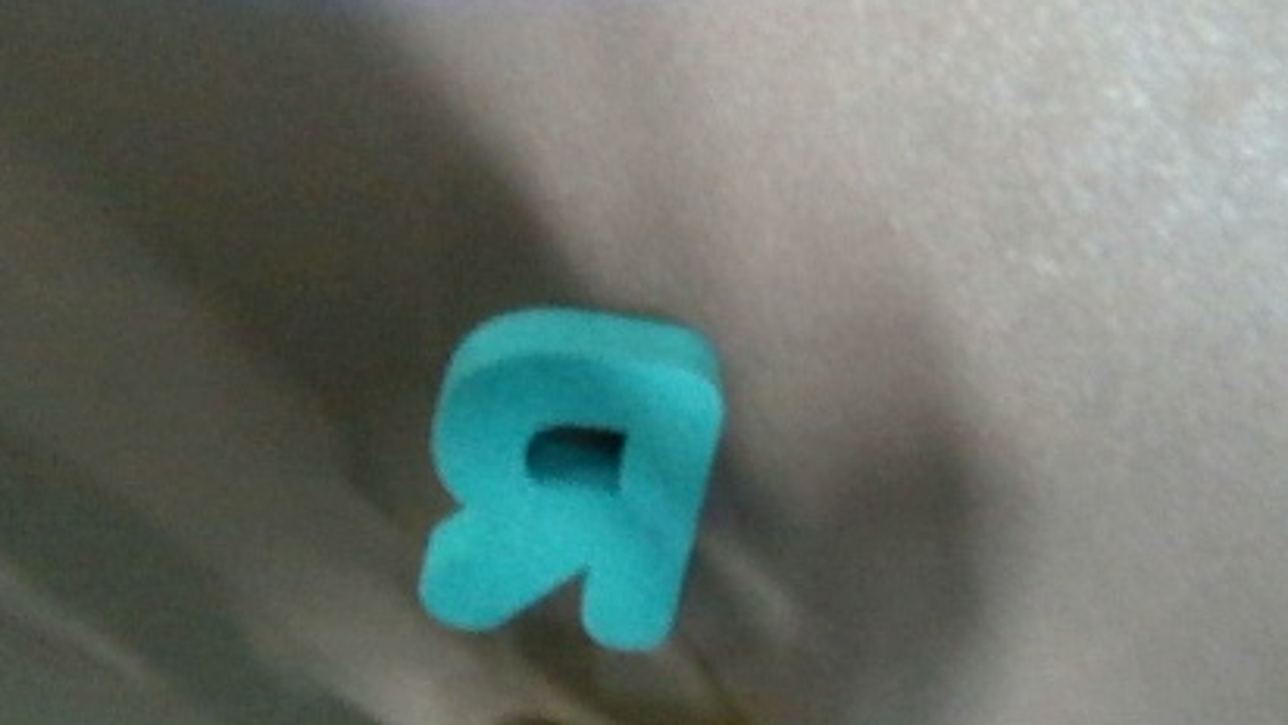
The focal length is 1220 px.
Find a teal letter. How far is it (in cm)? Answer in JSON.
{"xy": [573, 426], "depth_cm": 11.4}
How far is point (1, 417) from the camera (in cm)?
11.6
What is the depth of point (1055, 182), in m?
0.10
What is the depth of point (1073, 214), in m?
0.11
